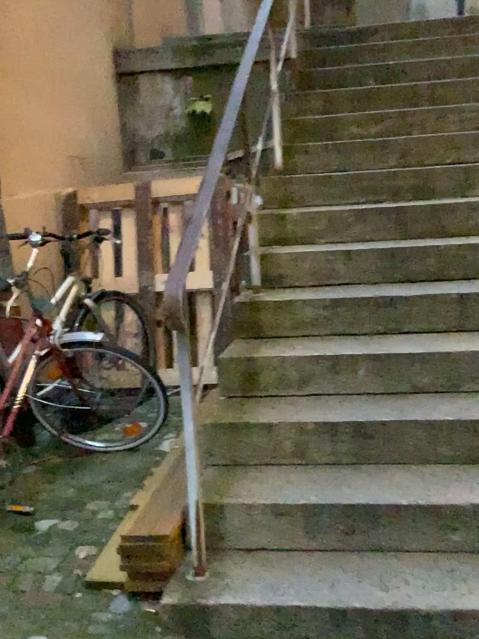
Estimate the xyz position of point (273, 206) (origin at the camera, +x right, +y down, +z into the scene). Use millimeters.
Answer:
(179, -593, 4200)

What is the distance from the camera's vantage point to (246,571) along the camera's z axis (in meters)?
2.40

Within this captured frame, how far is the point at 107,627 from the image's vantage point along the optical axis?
235 cm

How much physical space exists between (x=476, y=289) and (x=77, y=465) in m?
1.91

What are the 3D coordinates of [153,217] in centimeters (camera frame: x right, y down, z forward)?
(-50, -59, 471)

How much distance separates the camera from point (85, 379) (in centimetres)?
357

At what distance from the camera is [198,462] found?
2788 millimetres

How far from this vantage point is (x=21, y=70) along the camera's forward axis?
4202mm

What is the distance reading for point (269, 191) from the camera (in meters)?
4.33

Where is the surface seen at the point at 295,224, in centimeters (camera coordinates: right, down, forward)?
(28, -47, 400)

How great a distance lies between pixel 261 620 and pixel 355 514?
0.44m

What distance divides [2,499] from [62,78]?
2593 millimetres

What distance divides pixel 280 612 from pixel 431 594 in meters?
0.43

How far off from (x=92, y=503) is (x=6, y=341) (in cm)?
100

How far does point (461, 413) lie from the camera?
2741mm

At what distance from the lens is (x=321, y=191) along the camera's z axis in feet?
13.9

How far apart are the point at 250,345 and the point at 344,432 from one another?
65 centimetres

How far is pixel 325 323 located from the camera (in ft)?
10.8
